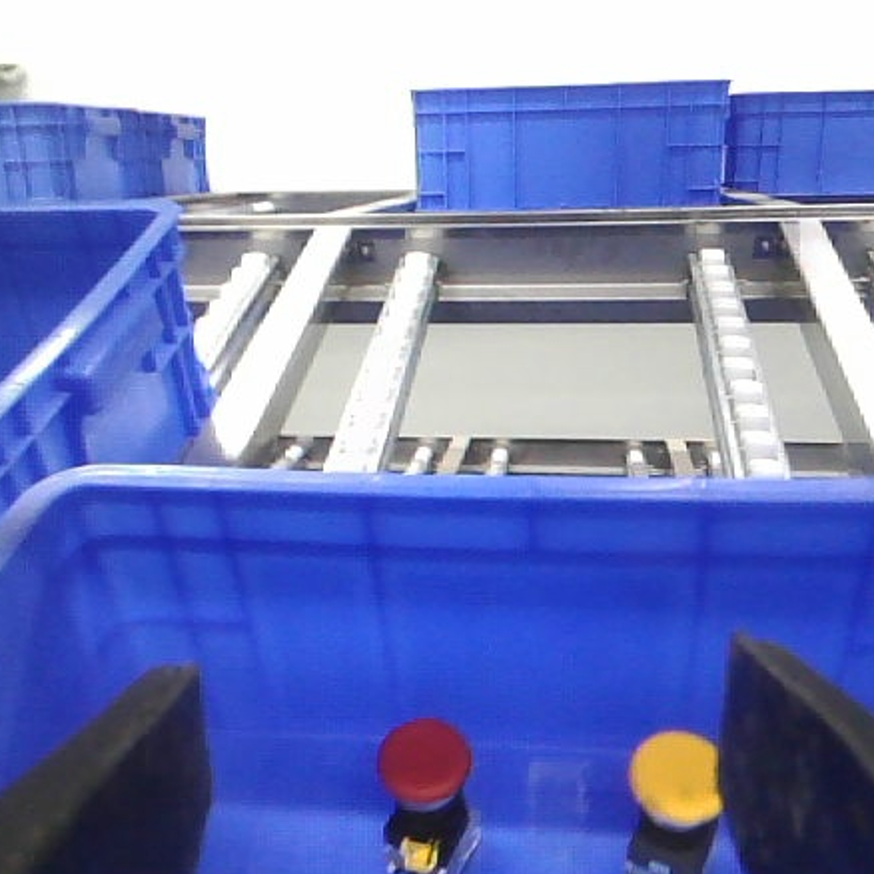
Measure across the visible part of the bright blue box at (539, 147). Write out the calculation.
Real size ~ 41.6 cm
Endpoints: (417, 152), (722, 142)
Size in pixels = sqrt((722 - 417)**2 + (152 - 142)**2) = 305 px
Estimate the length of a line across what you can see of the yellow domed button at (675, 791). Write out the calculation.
Real size ~ 3.6 cm
Endpoints: (670, 731), (678, 826)
Size in pixels = sqrt((678 - 670)**2 + (826 - 731)**2) = 95 px
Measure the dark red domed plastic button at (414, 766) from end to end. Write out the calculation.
Real size ~ 3.7 cm
Endpoints: (383, 782), (466, 741)
Size in pixels = sqrt((466 - 383)**2 + (782 - 741)**2) = 93 px
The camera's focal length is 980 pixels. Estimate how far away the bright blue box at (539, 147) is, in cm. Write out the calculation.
Distance = focal length * real size / size in pixels = 980 * 41.6 / 305 = 133.7 cm
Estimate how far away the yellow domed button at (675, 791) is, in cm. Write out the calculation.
Distance = focal length * real size / size in pixels = 980 * 3.6 / 95 = 37.1 cm
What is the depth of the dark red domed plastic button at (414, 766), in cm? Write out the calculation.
Distance = focal length * real size / size in pixels = 980 * 3.7 / 93 = 39.0 cm
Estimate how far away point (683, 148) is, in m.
1.338
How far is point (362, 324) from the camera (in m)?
1.040
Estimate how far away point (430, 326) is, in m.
1.066
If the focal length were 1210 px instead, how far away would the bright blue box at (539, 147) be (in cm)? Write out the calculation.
Distance = focal length * real size / size in pixels = 1210 * 41.6 / 305 = 165.0 cm
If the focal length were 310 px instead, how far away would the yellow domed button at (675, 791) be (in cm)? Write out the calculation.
Distance = focal length * real size / size in pixels = 310 * 3.6 / 95 = 11.7 cm
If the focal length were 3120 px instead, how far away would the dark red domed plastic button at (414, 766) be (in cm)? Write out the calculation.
Distance = focal length * real size / size in pixels = 3120 * 3.7 / 93 = 124.1 cm
